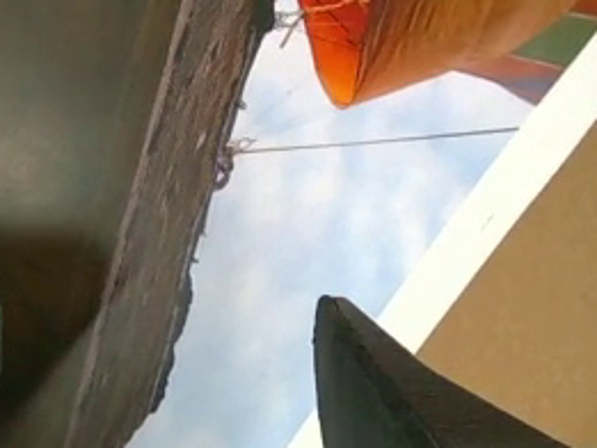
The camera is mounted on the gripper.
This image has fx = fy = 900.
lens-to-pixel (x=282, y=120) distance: 19.1 centimeters.
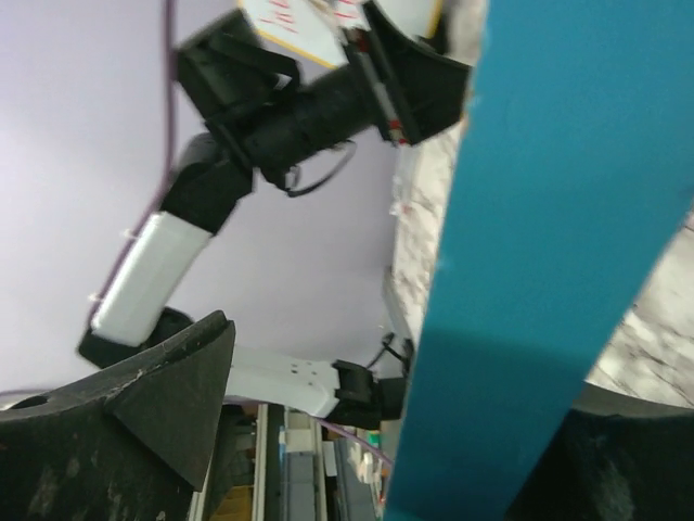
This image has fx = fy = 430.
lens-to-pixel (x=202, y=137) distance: 37.3 centimeters.
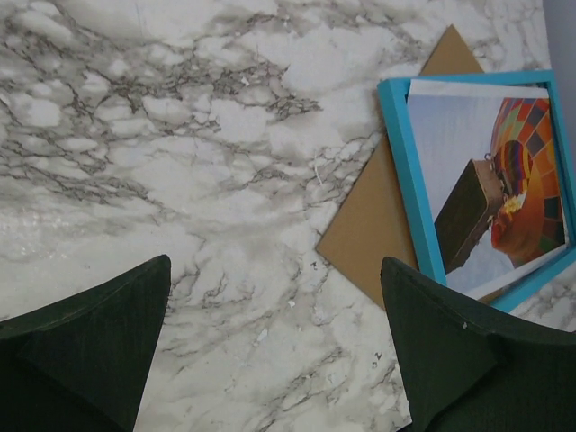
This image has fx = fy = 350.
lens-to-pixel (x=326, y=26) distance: 39.9 centimeters.
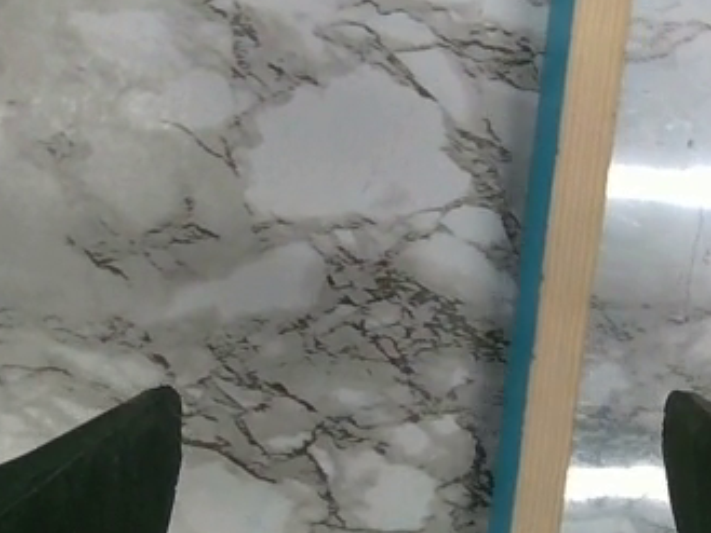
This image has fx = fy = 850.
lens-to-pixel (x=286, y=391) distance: 23.3 centimeters.
